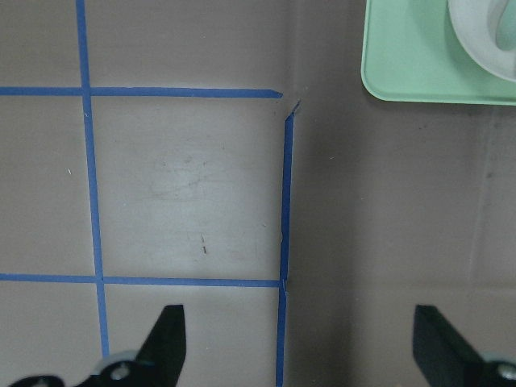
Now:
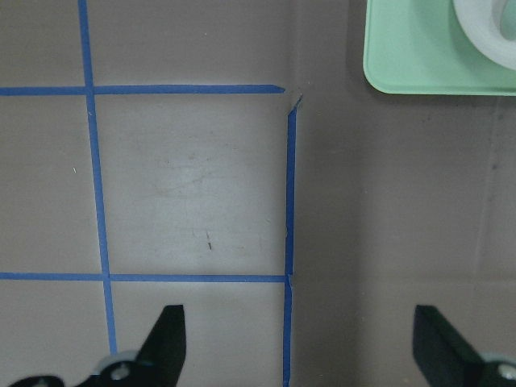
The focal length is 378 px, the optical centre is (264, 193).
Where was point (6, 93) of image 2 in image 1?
[2, 93]
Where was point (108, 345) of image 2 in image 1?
[100, 348]
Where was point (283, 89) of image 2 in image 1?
[281, 94]
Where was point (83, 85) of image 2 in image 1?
[79, 86]
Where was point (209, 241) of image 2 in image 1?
[204, 245]
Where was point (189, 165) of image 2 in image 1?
[185, 168]
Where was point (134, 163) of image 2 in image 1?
[129, 165]
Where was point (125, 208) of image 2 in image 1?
[120, 210]
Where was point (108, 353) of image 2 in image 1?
[100, 356]
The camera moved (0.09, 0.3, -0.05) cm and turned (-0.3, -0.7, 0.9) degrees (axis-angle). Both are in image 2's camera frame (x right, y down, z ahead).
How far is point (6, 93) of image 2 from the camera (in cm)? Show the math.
In image 1: (2, 93)
Lens distortion: small
Corrected for the turn = (2, 93) rotated by (0.3, 0.7, -0.9) degrees = (7, 96)
Shift in y = 96 - 93 = 3 px, too small to triangulate
Estimated depth ≈ 44.8 cm
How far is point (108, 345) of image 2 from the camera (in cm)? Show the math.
In image 1: (100, 348)
Lens distortion: small
Corrected for the turn = (100, 348) rotated by (0.3, 0.7, -0.9) degrees = (108, 347)
Shift in y = 347 - 345 = 2 px, too small to triangulate
Estimated depth ≈ 51.9 cm
